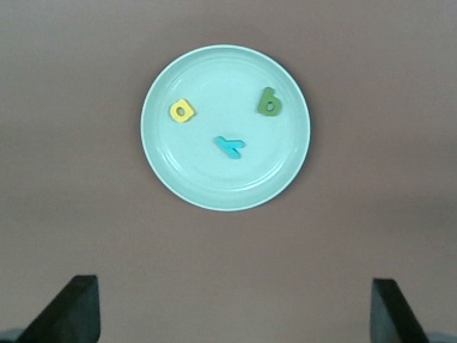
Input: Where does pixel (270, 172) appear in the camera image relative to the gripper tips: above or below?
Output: In the camera image, pixel (270, 172) is above the gripper tips.
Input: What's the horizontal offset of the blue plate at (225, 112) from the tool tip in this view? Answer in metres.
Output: Looks like 0.038 metres to the left.
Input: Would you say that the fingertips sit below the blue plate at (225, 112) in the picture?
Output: Yes.
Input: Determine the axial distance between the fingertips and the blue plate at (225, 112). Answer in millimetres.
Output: About 398 millimetres.
